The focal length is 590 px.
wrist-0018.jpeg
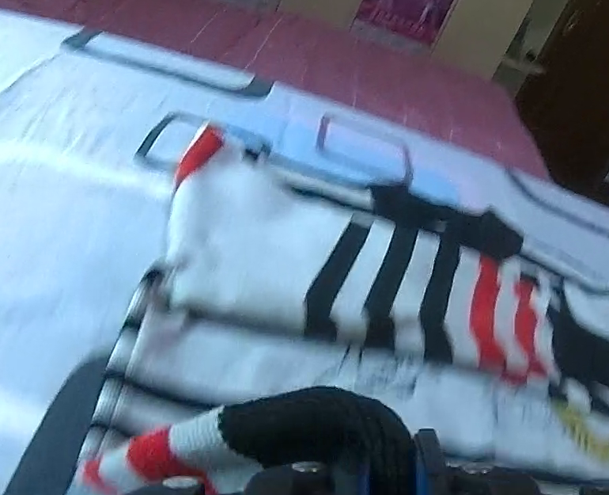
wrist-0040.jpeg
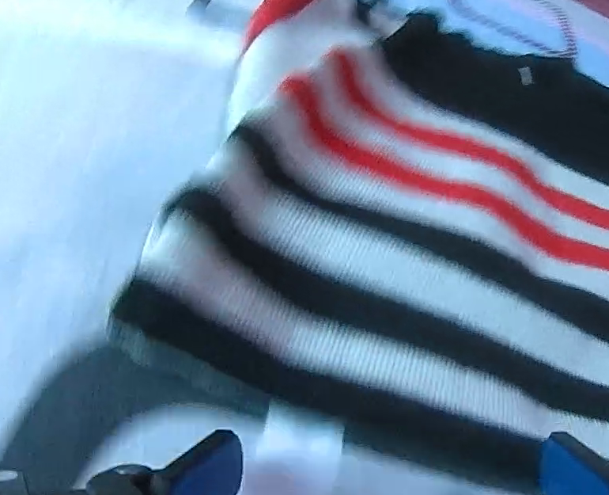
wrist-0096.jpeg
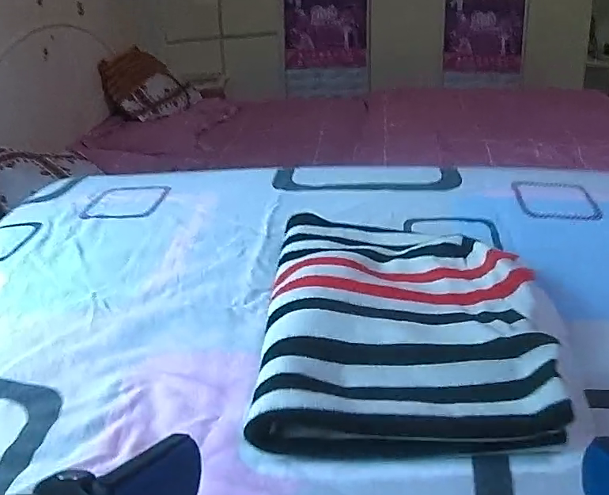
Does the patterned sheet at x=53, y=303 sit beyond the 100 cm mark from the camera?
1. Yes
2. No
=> 2. No
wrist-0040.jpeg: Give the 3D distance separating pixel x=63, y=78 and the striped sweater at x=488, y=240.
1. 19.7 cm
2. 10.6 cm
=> 1. 19.7 cm
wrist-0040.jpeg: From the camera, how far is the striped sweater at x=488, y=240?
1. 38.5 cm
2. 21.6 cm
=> 2. 21.6 cm
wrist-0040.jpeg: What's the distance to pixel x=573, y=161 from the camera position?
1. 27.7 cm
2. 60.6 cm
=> 1. 27.7 cm
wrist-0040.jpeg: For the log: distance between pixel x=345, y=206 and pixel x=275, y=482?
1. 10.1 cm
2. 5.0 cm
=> 1. 10.1 cm
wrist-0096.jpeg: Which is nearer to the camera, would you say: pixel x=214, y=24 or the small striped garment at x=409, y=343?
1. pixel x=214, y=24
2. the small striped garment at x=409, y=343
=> 2. the small striped garment at x=409, y=343
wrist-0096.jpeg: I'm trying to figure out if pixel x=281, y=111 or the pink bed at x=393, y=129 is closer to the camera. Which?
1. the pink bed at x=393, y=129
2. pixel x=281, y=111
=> 1. the pink bed at x=393, y=129
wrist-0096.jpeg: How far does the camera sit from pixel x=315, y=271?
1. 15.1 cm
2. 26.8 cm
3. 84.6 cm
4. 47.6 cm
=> 4. 47.6 cm
